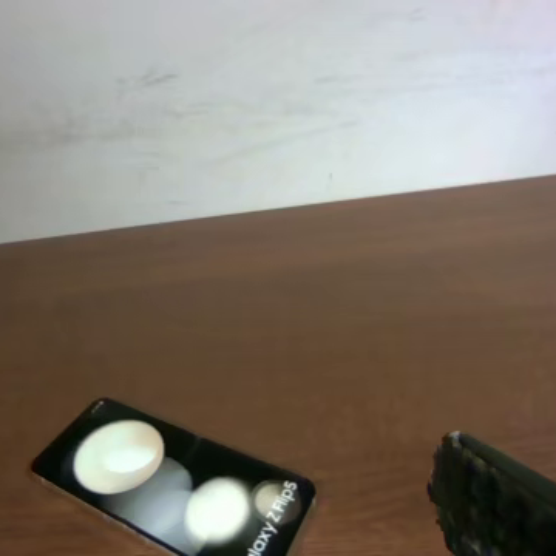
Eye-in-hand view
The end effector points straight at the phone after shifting 0.3 cm to the right and 15.9 cm down.
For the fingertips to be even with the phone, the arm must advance 12.2 cm.
